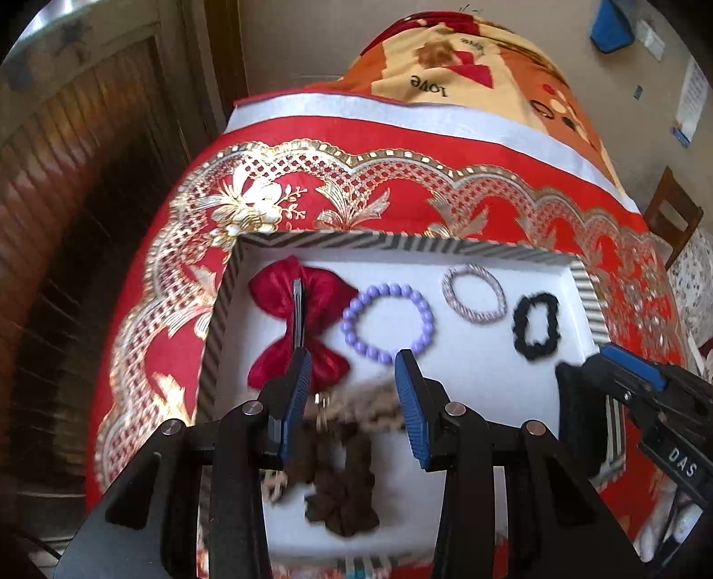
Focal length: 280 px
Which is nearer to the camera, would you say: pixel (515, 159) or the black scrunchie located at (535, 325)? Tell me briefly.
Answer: Going with the black scrunchie located at (535, 325).
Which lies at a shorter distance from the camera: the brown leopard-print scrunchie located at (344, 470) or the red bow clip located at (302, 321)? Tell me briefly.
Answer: The brown leopard-print scrunchie.
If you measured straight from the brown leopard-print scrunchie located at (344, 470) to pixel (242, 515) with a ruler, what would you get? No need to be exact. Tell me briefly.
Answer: roughly 12 cm
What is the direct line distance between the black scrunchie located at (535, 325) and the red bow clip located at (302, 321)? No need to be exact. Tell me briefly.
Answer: roughly 20 cm
